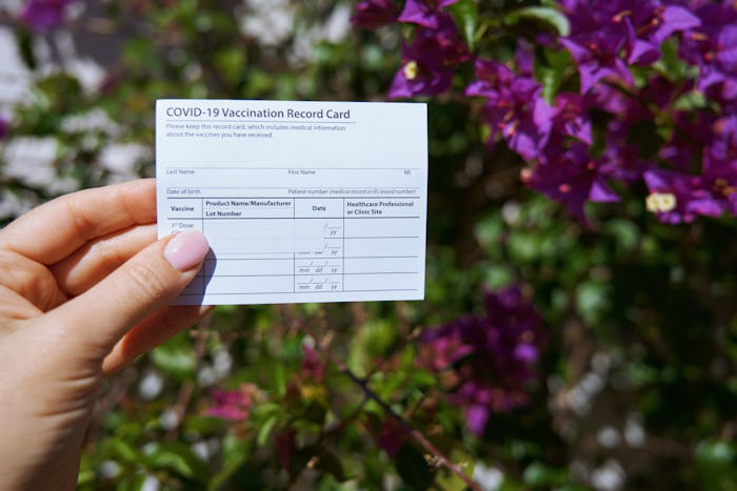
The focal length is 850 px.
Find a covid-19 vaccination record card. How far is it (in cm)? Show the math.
Location: (297, 197)
Endpoints: (156, 174), (425, 220)
Apparent size = sqrt((425 - 156)^2 + (220 - 174)^2) = 273 px
Real size: about 10.2 cm
Distance from the camera = focal length * real size / apparent size = 850 * 10.2 / 273 = 31.8 cm
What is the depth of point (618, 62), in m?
0.328
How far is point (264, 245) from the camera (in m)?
0.317
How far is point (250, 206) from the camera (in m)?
0.313
